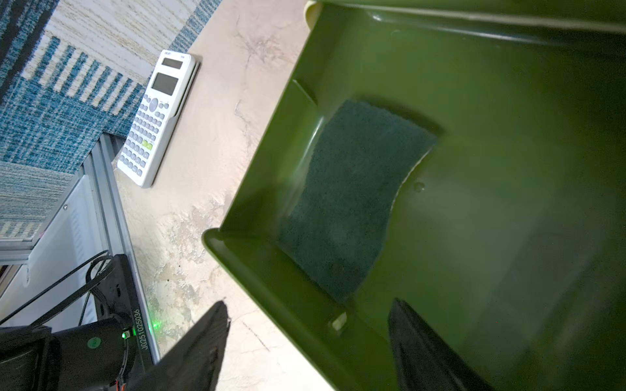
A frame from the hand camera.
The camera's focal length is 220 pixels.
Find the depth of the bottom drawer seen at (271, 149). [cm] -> Around 16.7 cm
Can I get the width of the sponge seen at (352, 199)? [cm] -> Around 6.8 cm
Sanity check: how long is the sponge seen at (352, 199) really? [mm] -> Around 124 mm
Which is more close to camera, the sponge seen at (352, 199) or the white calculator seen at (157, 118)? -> The sponge
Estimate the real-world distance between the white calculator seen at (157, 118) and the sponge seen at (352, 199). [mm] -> Around 280 mm
